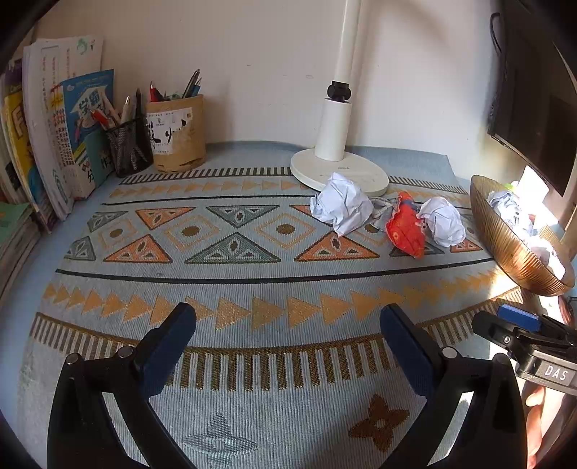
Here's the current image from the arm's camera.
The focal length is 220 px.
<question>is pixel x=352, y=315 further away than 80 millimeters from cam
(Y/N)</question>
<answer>Y</answer>
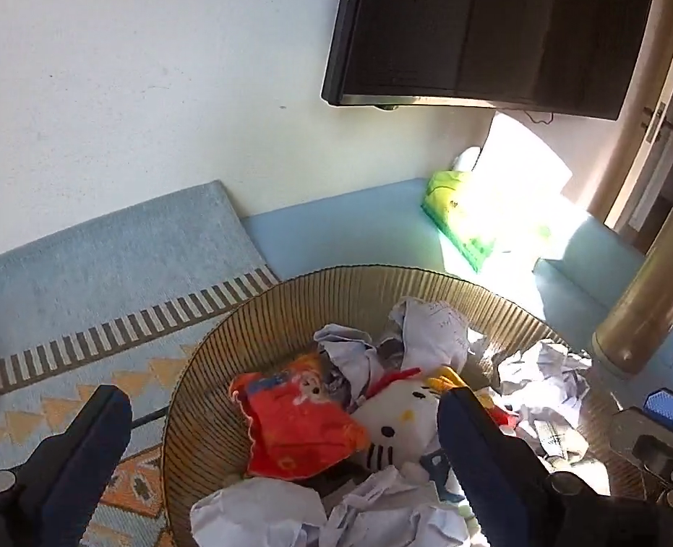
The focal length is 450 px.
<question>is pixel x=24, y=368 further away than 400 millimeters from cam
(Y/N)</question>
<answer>N</answer>
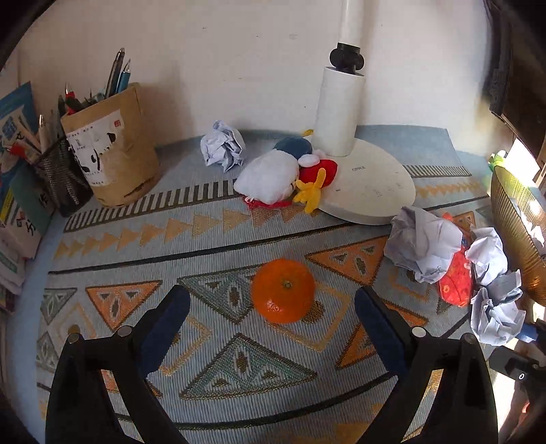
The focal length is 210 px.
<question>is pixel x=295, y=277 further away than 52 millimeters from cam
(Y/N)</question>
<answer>Y</answer>
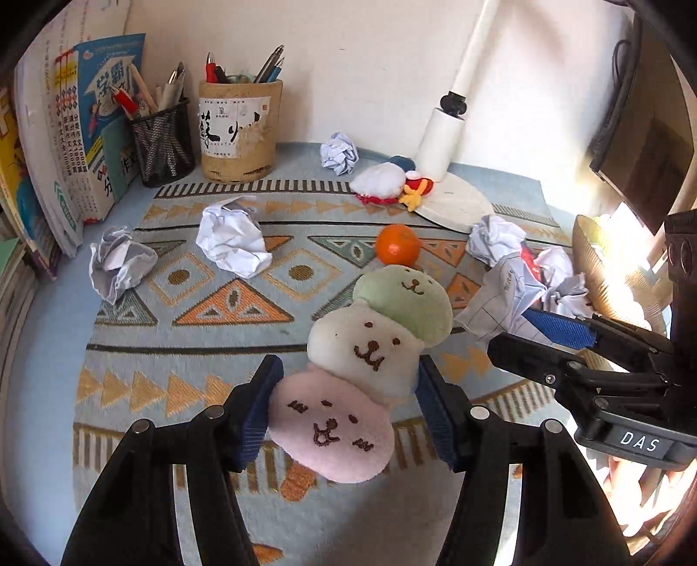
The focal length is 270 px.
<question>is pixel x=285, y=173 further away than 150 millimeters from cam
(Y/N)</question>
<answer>Y</answer>
